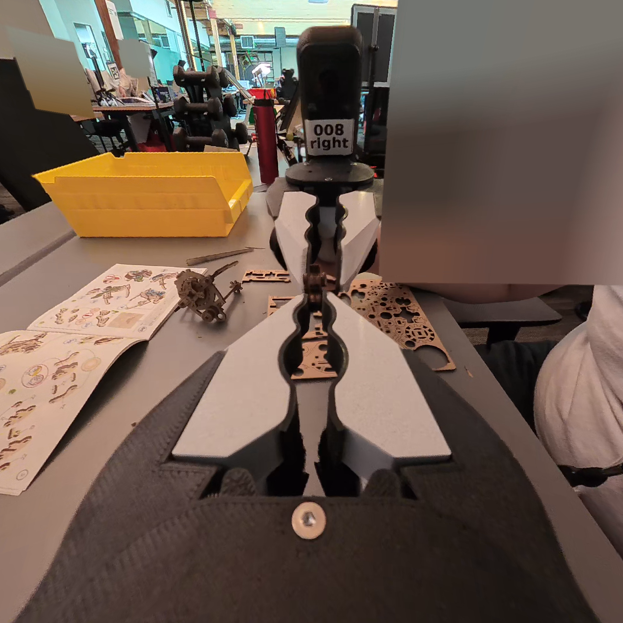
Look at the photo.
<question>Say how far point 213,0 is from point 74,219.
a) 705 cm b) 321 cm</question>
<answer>a</answer>
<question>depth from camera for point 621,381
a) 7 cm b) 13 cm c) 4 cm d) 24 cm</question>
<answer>d</answer>
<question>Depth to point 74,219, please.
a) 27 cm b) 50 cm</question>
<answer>b</answer>
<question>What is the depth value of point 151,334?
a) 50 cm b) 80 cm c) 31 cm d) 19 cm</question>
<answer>c</answer>
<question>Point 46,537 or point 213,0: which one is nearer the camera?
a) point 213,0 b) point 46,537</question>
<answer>b</answer>
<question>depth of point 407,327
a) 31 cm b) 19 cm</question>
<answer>a</answer>
